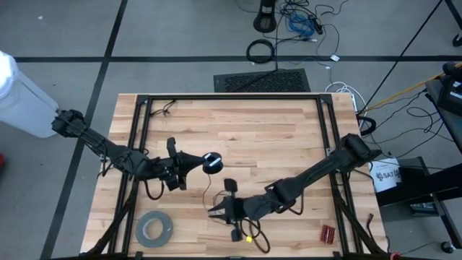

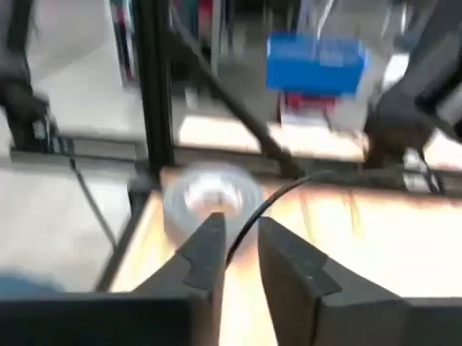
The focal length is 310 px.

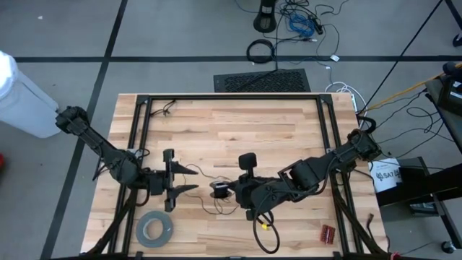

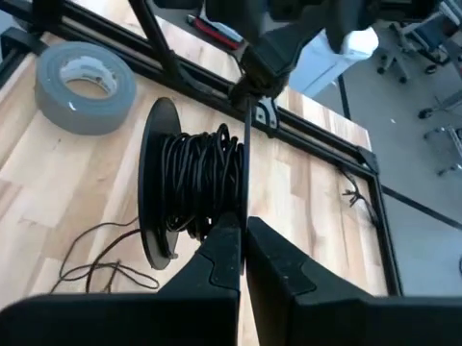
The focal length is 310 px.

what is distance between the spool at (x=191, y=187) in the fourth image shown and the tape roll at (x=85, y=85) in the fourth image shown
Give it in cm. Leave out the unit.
43.3
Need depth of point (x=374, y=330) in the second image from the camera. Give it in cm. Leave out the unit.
4.6
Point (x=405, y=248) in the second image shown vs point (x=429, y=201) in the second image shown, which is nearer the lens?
point (x=405, y=248) in the second image shown
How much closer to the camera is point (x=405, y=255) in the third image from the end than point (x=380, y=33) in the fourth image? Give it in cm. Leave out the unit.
292.4
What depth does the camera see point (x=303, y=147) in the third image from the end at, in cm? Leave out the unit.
59.8
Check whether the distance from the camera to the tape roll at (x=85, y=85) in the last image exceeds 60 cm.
Nope.
